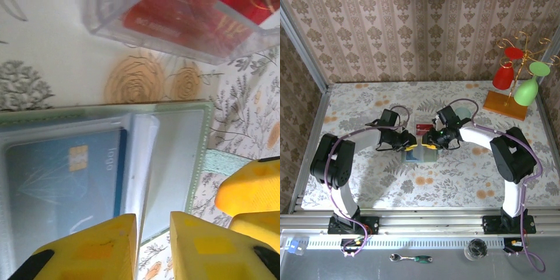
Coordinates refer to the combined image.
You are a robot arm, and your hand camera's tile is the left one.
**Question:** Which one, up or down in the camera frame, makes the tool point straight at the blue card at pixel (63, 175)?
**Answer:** Up.

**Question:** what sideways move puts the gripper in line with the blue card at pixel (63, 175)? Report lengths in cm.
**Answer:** 3.7 cm to the left.

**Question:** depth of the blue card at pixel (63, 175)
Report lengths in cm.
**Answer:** 9.4 cm.

